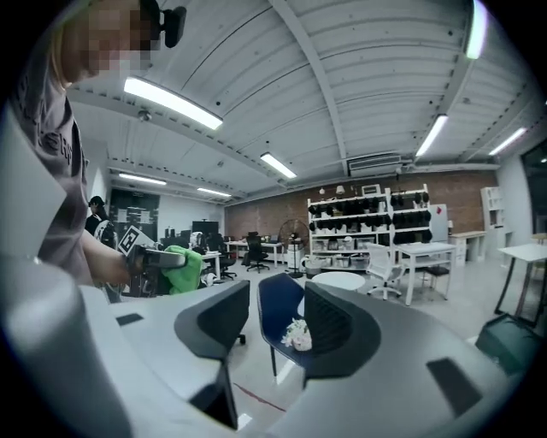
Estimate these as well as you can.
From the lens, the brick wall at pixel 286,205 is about fifteen feet away.
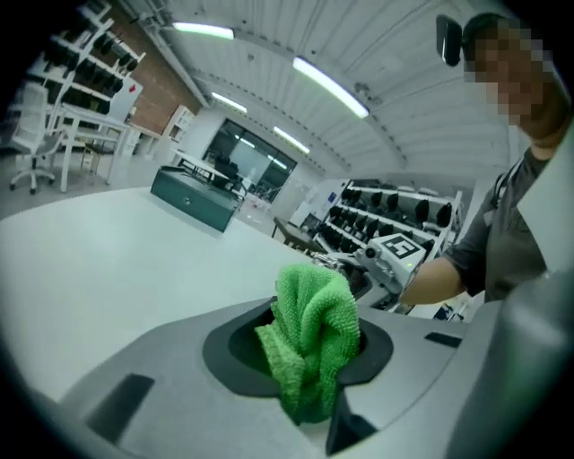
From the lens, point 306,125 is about ten feet away.
